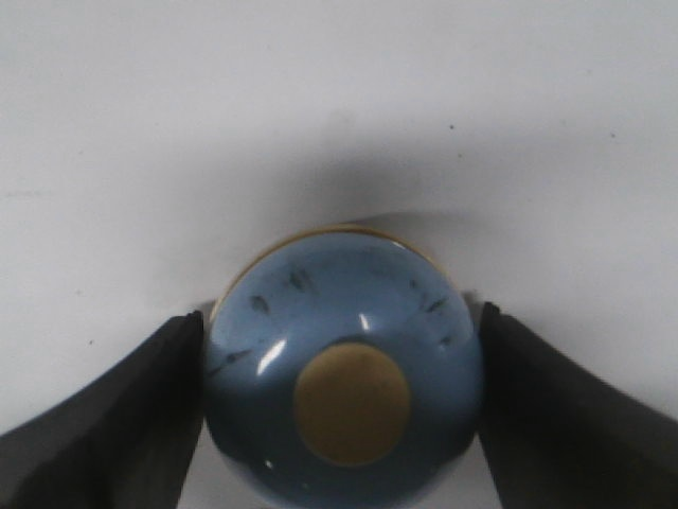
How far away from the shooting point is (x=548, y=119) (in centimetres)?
13.0

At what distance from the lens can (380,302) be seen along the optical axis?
0.090 meters

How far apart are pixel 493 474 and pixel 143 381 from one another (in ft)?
0.181

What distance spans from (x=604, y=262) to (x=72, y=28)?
0.461 feet

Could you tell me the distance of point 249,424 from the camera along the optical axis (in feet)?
0.292

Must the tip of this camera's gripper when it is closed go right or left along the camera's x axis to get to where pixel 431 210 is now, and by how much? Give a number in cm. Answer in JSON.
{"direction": "right", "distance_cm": 2.3}

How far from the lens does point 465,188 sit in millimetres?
129

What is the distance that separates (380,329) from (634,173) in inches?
3.31

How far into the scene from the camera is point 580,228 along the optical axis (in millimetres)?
130

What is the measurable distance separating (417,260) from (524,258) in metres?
0.042

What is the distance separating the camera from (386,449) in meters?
0.088

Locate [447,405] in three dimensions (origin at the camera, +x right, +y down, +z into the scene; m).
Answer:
(0.019, 0.030, 0.092)

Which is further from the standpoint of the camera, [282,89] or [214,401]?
[282,89]

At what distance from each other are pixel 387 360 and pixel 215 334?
32 mm

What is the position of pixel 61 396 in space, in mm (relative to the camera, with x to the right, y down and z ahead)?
(-65, 38, 124)

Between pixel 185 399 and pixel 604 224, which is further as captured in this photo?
pixel 604 224

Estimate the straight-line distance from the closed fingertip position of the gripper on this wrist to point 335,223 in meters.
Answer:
0.037

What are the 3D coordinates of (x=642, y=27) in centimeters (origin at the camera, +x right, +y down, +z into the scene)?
(7.5, -5.1, 13.1)

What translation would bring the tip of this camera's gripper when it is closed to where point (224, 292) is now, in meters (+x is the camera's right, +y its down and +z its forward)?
(-0.027, -0.019, 0.010)

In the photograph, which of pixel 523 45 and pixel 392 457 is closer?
pixel 392 457

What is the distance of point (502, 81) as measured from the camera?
12.9cm

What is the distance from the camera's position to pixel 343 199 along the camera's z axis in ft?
0.419

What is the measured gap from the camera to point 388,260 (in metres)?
0.096

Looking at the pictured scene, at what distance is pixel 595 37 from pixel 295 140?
0.078 meters
